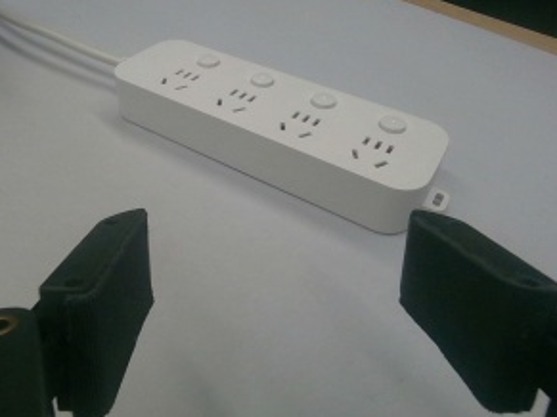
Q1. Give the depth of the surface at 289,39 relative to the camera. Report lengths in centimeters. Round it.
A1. 38

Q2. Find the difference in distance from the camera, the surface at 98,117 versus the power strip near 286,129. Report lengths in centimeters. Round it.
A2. 4

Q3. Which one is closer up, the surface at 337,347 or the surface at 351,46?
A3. surface at 337,347

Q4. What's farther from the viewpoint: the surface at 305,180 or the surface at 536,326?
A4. surface at 305,180

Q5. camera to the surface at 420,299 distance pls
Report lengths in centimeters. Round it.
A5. 10

